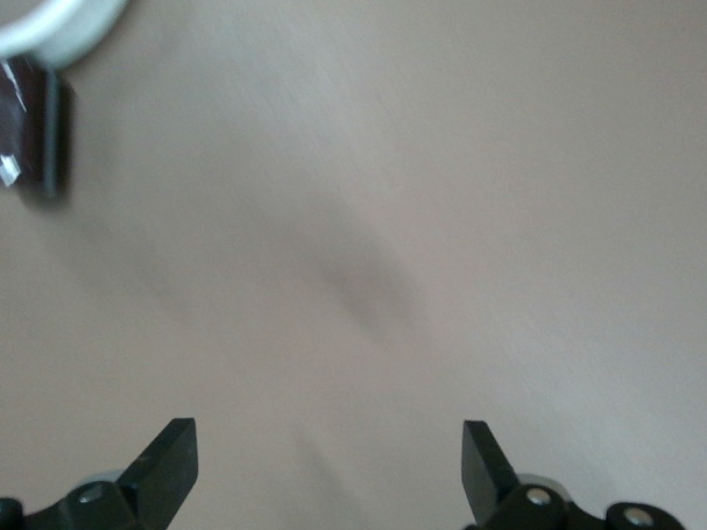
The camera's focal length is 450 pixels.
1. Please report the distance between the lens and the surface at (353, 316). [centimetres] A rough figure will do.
23
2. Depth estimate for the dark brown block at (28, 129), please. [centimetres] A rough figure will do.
22
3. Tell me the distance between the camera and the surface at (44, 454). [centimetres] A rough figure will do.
25
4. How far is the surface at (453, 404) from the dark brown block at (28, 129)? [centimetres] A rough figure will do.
25
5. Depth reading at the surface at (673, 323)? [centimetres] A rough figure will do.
21
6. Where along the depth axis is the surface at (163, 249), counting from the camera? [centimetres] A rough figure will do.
24
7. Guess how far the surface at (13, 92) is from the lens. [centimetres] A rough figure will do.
22
